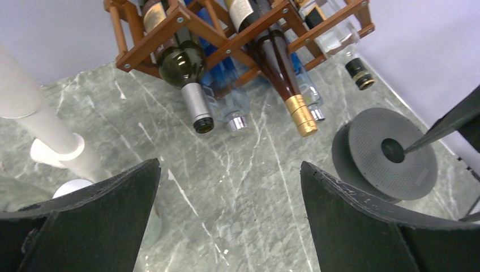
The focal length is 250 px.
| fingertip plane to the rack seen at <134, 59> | 216 millimeters. |
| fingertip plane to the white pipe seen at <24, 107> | 46 millimeters. |
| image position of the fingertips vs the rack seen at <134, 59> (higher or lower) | Lower. |
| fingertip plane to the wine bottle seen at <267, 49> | 288 millimeters. |
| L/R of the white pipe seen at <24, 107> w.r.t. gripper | Left. |
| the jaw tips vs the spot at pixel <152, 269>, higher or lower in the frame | Higher. |
